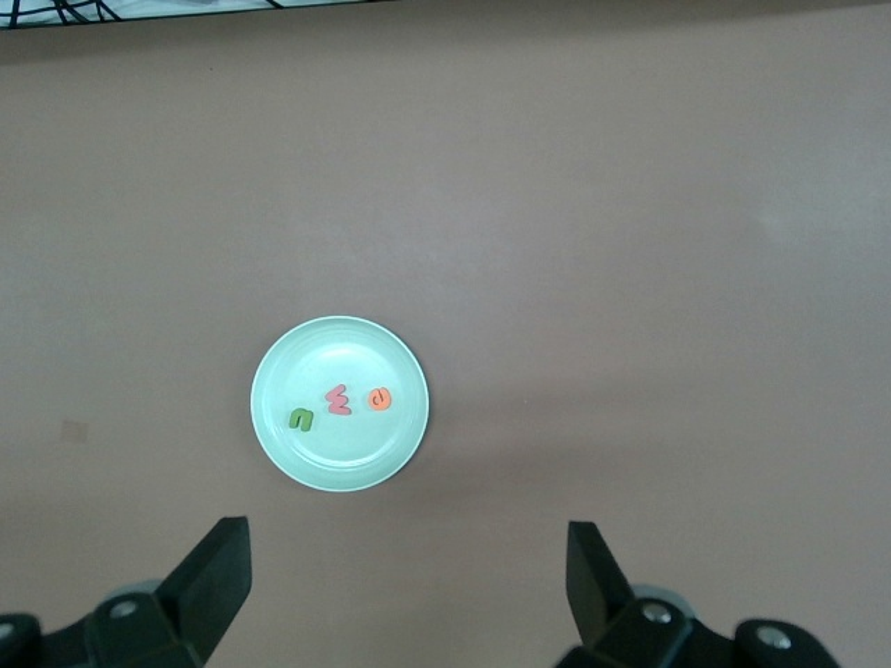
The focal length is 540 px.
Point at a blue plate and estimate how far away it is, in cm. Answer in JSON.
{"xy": [338, 393], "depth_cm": 62.1}
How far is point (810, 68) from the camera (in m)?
0.621
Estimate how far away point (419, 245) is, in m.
0.622
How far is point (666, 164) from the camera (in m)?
0.623
